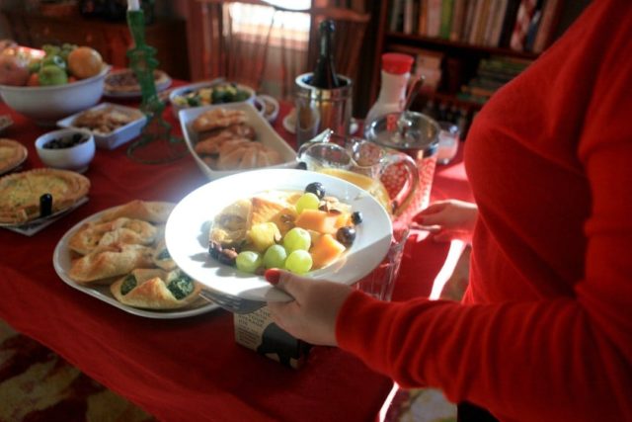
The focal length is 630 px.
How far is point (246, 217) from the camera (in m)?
0.816
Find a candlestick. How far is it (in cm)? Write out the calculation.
Pixel: (151, 103)
Opposite edges: (131, 0), (161, 162)
Size in the image = √((161 - 131)² + (162 - 0)²) = 165 px
Real size ≈ 33.0 cm
Distance from the camera = focal length · real size / size in the image = 630 · 33.0 / 165 = 126.0 cm
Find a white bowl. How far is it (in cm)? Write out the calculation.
Pixel: (253, 122)
Opposite edges: (182, 127), (295, 152)
Size in the image = √((295 - 182)² + (152 - 127)²) = 116 px
Real size ≈ 23.3 cm
Distance from the camera = focal length · real size / size in the image = 630 · 23.3 / 116 = 126.5 cm
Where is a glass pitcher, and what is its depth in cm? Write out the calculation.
Pixel: (361, 166)
Opposite edges: (306, 142), (417, 190)
Size in the image = √((417 - 306)² + (190 - 142)²) = 121 px
Real size ≈ 18.7 cm
Distance from the camera = focal length · real size / size in the image = 630 · 18.7 / 121 = 97.4 cm
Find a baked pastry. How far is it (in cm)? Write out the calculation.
Pixel: (156, 290)
Opposite edges: (110, 289), (199, 290)
Size in the image = √((199 - 110)² + (290 - 289)²) = 89 px
Real size ≈ 12.0 cm
Distance from the camera = focal length · real size / size in the image = 630 · 12.0 / 89 = 84.9 cm
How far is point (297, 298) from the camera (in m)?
0.675
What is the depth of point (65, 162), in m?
1.132
